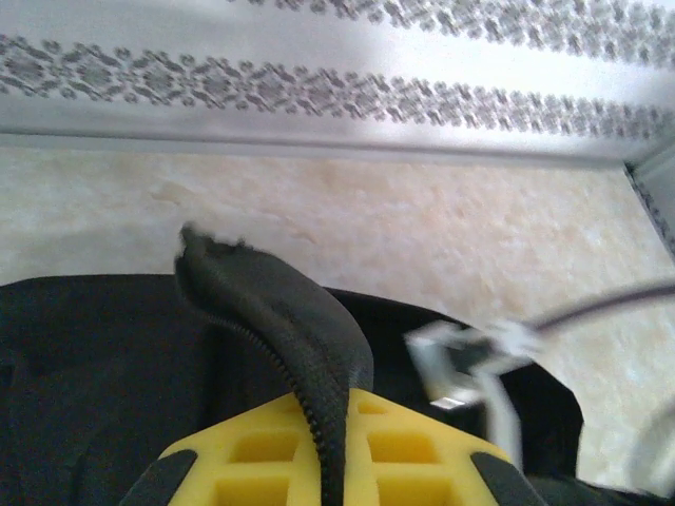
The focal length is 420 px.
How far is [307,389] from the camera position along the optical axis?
0.238 ft

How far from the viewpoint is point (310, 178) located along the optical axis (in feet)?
1.712

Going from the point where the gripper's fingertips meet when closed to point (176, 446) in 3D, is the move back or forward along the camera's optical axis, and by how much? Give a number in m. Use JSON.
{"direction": "back", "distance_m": 0.028}

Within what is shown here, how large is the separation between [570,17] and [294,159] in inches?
13.73

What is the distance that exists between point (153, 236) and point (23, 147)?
6.70 inches

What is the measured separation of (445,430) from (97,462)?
31.4cm

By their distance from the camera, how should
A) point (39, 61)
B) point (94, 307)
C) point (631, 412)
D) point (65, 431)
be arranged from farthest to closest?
1. point (631, 412)
2. point (39, 61)
3. point (94, 307)
4. point (65, 431)

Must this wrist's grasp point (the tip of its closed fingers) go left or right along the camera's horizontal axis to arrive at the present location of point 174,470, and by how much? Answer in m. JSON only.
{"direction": "left", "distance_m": 0.023}

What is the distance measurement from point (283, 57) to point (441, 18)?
169 mm

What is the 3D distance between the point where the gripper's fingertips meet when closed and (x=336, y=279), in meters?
0.378

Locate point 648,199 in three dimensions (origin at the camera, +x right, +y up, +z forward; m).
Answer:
(0.578, 0.103, 0.747)

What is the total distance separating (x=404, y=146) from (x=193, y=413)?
0.445 m

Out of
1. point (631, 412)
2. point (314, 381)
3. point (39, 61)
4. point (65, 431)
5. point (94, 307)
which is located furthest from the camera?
point (631, 412)

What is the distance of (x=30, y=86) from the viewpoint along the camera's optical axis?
41.1cm

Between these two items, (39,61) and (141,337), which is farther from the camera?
(39,61)

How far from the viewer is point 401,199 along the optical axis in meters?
0.548

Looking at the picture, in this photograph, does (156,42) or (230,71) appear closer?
(156,42)

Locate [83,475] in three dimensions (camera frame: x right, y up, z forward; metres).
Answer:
(-0.173, -0.154, 0.288)

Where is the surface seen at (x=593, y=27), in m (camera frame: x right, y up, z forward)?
(0.302, 0.262, 0.471)

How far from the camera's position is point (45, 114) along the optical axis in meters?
0.444

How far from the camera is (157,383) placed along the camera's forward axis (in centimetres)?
32.9

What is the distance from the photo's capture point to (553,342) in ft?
1.698

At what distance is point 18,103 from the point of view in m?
0.426

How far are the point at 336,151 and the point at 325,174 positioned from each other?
1.88 inches

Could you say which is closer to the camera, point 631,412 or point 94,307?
point 94,307

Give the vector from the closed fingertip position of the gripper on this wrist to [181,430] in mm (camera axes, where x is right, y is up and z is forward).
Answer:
(-116, -101, 225)

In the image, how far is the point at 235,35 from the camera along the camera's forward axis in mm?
403
